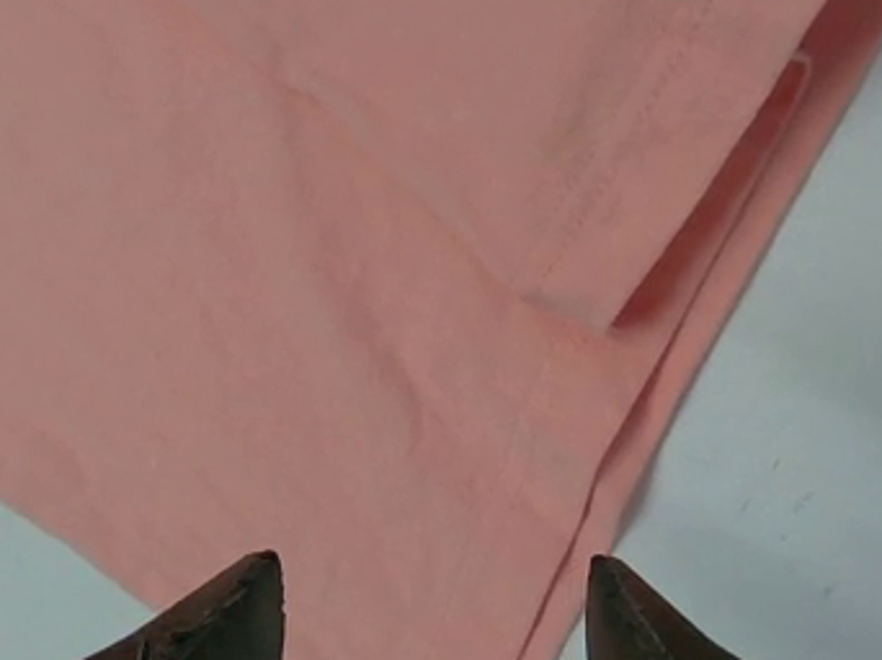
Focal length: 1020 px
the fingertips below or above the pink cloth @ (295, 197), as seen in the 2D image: below
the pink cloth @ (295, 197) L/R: left
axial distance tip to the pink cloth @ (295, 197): 14.5cm
